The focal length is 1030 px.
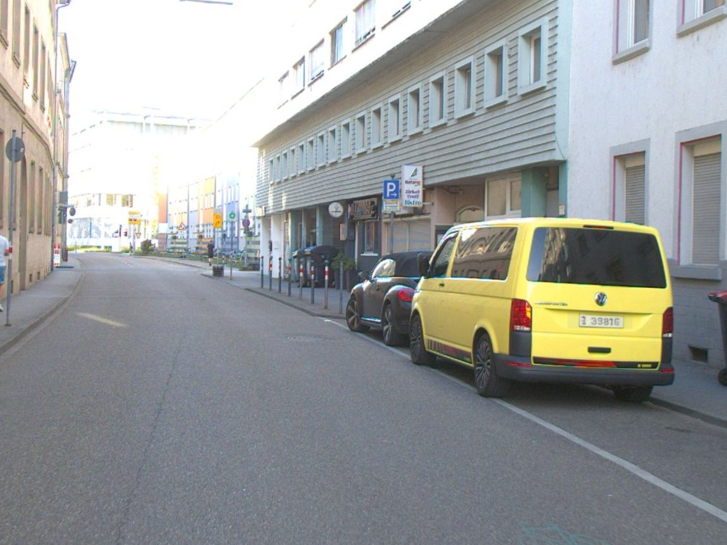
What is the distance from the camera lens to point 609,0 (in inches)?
664

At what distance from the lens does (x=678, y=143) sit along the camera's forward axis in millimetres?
14540

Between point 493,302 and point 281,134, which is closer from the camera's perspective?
point 493,302

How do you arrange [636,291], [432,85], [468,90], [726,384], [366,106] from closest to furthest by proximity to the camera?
[636,291] < [726,384] < [468,90] < [432,85] < [366,106]

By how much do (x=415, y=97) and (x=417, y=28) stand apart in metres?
1.82

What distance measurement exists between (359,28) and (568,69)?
16723 millimetres

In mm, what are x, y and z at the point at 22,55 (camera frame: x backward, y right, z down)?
(-27723, -9359, -5678)

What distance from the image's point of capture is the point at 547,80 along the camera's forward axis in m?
18.7

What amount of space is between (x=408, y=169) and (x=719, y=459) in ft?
59.4

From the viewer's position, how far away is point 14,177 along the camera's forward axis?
90.0 ft

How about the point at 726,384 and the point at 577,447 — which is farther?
the point at 726,384

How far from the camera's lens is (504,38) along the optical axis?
20.8m

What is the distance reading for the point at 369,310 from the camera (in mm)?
18374

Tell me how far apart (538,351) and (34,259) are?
26.7 metres

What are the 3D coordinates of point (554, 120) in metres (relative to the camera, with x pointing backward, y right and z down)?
(-18.37, 3.39, -2.56)

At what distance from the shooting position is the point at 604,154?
17.0 m

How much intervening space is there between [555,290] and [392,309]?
6187mm

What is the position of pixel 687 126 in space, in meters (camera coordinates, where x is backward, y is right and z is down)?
(-14.31, 4.43, -1.91)

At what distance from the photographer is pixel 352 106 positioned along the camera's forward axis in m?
33.6

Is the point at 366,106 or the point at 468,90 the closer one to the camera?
the point at 468,90

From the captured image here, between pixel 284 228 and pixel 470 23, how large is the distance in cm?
2710

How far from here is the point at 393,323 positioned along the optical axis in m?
16.6

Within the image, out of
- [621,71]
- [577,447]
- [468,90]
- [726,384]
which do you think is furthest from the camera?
[468,90]
